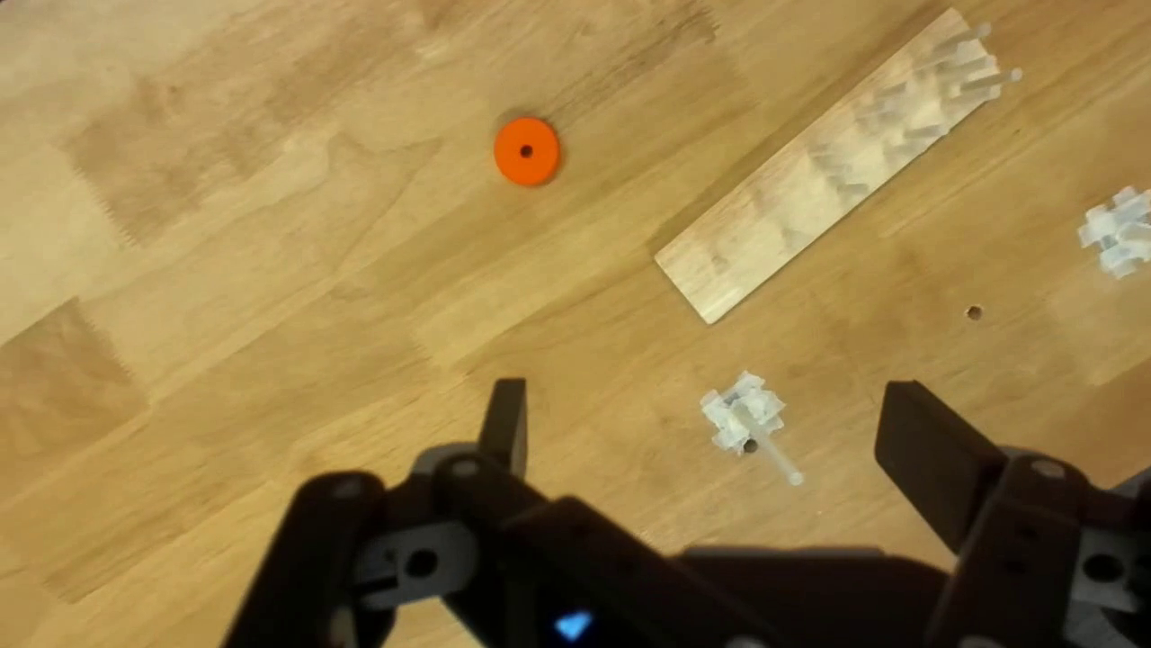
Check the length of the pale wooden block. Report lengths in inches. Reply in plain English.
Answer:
Measured along its longest side, the pale wooden block is about 8.4in.
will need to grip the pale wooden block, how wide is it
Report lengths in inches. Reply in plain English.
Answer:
In reality, the pale wooden block is 2.1in wide.
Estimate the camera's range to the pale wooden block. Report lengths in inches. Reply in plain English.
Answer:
The pale wooden block is at a depth of 14.9in.
